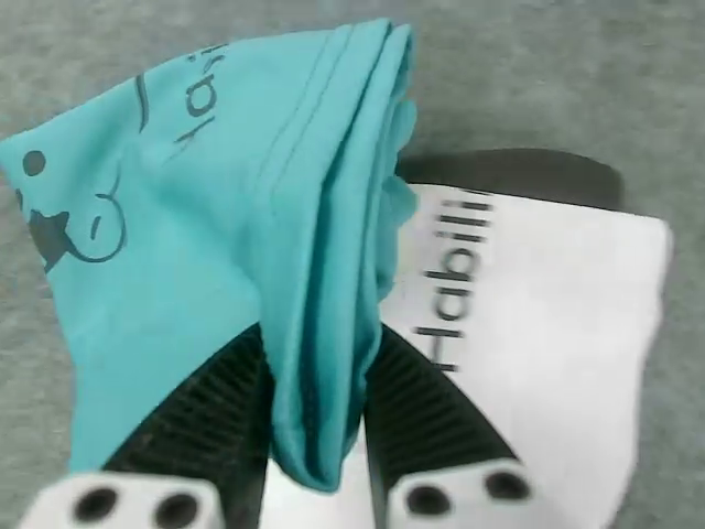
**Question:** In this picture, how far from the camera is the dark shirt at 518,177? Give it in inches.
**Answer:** 9.3 inches

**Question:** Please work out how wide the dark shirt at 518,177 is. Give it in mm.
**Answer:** 23 millimetres

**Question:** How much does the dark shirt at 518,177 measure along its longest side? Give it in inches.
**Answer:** 4.2 inches

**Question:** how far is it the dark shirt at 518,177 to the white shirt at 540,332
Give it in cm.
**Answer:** 7.4 centimetres

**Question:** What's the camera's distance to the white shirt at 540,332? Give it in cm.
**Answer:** 23.8 centimetres

